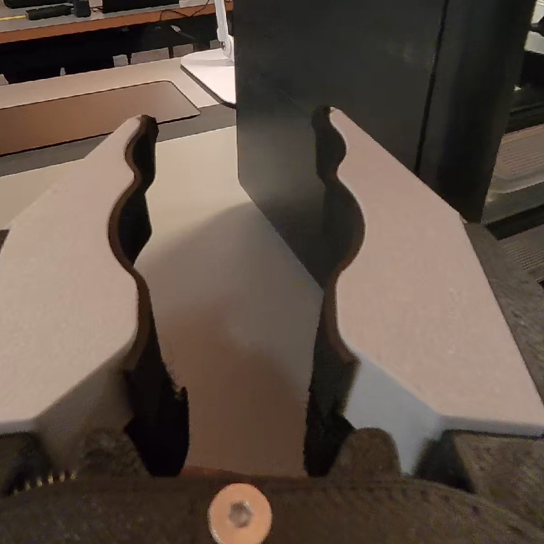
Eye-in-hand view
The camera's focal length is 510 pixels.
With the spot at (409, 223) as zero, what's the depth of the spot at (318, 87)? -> around 3.8 inches
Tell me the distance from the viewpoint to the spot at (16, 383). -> around 2.7 inches
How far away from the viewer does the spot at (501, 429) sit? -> around 2.7 inches
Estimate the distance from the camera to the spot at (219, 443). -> around 8.0 inches
